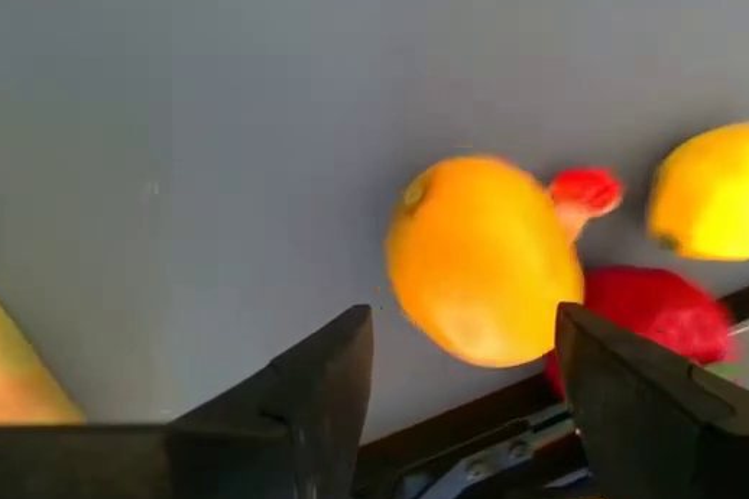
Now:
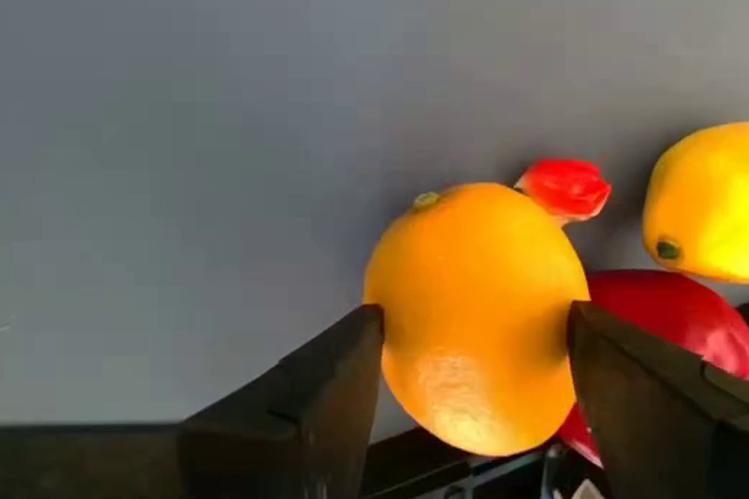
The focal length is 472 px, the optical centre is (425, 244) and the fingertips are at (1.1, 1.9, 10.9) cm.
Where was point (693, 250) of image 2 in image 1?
[688, 240]
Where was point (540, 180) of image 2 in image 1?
[561, 186]
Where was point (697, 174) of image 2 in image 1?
[688, 176]
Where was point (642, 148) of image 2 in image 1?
[646, 155]
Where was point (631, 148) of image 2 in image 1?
[638, 153]
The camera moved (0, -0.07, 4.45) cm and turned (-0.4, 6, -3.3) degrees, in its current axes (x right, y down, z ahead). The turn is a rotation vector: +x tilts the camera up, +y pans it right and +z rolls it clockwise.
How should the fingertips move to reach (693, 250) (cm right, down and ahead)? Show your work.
Match in image 1: (688, 240)
Lens distortion: small
Without the rotation = (688, 240) rotated by (0.4, -6, 3.3) degrees = (627, 250)
Disparity in x = 627 - 693 = -66 px
Pixels from centre = 627 - 425 = 202 px
Depth = (focal length × move right - pixels from centre × move ahead) / disparity = (472 × 0 - 202 × 4.45) / (-66) = (0 - 898.9) / (-66) = -898.9 / (-66) = 13.6 cm
Right of the camera = (x - centre x) × depth / focal length = (693 - 425) × 13.6 / 472 = 7.7 cm
Down from the camera = (y - centre y) × depth / focal length = (250 - 244) × 13.6 / 472 = 0.2 cm
From the fingertips = (right, down, depth) - fingertips = (7.7, 0.2, 13.6) - (1.1, 1.9, 10.9) = (6.6, -1.7, 2.7) cm
Would closing now pinch that exact spot? no
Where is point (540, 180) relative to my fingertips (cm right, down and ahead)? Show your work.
Match in image 1: (561, 186)
Lens distortion: small
Without the rotation = (561, 186) rotated by (0.4, -6, 3.3) degrees = (512, 190)
Disparity in x = 512 - 540 = -28 px
Pixels from centre = 512 - 425 = 87 px
Depth = (focal length × move right - pixels from centre × move ahead) / disparity = (472 × 0 - 87 × 4.45) / (-28) = (0 - 387.15) / (-28) = -387.15 / (-28) = 13.8 cm
Right of the camera = (x - centre x) × depth / focal length = (540 - 425) × 13.8 / 472 = 3.4 cm
Down from the camera = (y - centre y) × depth / focal length = (180 - 244) × 13.8 / 472 = -1.9 cm
From the fingertips = (right, down, depth) - fingertips = (3.4, -1.9, 13.8) - (1.1, 1.9, 10.9) = (2.3, -3.8, 2.9) cm
Would closing now pinch that exact spot? no
